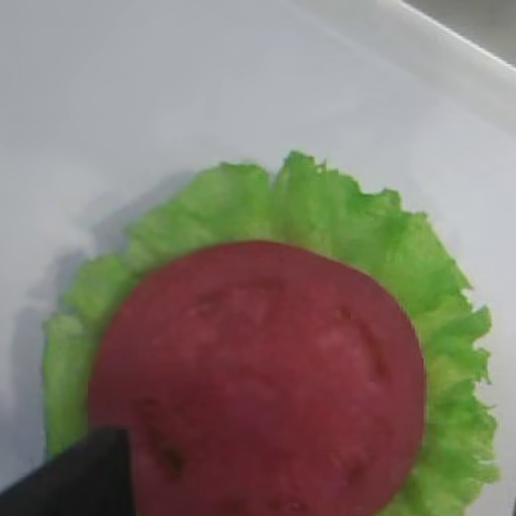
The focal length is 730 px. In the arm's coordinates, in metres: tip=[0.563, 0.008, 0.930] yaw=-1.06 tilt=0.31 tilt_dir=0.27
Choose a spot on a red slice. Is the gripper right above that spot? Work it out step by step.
Red slice: pixel (261, 372)
Spot straight below the gripper: (310, 424)
Offset right in the picture ≈ -0.011 m
Offset up in the picture ≈ 0.013 m
Picture right, in the arm's axes = (cos(yaw), sin(yaw)) = (cos(-1.06), sin(-1.06)) = (0.489, -0.872)
Picture up, in the arm's axes = (-sin(yaw), cos(yaw)) = (0.872, 0.489)
Move = offset right · picture right + offset up · picture up = -0.011 · (0.489, -0.872) + 0.013 · (0.872, 0.489) = (0.006, 0.016) m
Goal = tip + move = (0.563, 0.008) + (0.006, 0.016) = (0.569, 0.024) m
Length of the move = √(0.006² + 0.016²) = 0.017 m
Lined up (within 0.02 m)? 0.017 < 0.02, so yes
